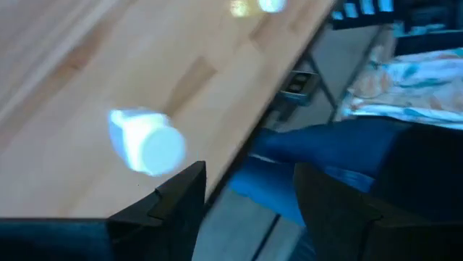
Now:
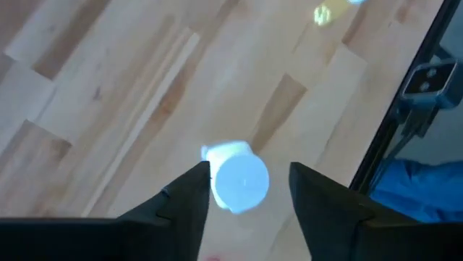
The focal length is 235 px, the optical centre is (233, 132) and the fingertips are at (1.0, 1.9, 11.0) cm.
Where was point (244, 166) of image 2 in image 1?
[165, 138]
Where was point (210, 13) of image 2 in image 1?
out of view
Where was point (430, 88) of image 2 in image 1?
[297, 89]
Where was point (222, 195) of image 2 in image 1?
[146, 161]
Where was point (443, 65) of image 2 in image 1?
[307, 74]
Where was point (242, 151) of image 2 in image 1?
[163, 124]
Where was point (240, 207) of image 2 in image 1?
[159, 171]
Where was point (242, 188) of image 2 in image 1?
[162, 156]
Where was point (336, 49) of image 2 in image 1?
[244, 42]
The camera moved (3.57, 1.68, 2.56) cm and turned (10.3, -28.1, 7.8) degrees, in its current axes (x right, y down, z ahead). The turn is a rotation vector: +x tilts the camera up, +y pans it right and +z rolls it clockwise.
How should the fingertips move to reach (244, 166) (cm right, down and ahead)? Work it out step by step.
In image 1: (165, 138)
Lens distortion: small
With the camera's turn undone = (165, 138) rotated by (-10.3, 28.1, -7.8) degrees = (287, 182)
Disparity in x = 287 - 244 = 43 px
Pixels from centre = 287 - 233 = 54 px
Depth = (focal length · move right - pixels from centre · move ahead) / disparity = (235 · 3.57 - 54 · 2.56) / 43 = (838.95 - 138.24) / 43 = 700.71 / 43 = 16.3 cm
Right of the camera = (x - centre x) · depth / focal length = (244 - 233) · 16.3 / 235 = 0.8 cm
Down from the camera = (y - centre y) · depth / focal length = (166 - 132) · 16.3 / 235 = 2.4 cm
From the fingertips = (right, down, depth) - fingertips = (0.8, 2.4, 16.3) - (1.0, 1.9, 11.0) = (-0.2, 0.5, 5.3) cm
Is that point where the fingertips would close? no
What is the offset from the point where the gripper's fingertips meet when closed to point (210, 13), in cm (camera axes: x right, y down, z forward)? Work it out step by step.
In image 1: out of view, so can't triangulate
Depth ≈ 24.1 cm
Right of the camera = (x - centre x) · depth / focal length = (210 - 233) · 24.1 / 235 = -2.4 cm
Down from the camera = (y - centre y) · depth / focal length = (13 - 132) · 24.1 / 235 = -12.2 cm
From the fingertips = (right, down, depth) - fingertips = (-2.4, -12.2, 24.1) - (1.0, 1.9, 11.0) = (-3.4, -14.1, 13.1) cm
Is that point where the fingertips would close? no
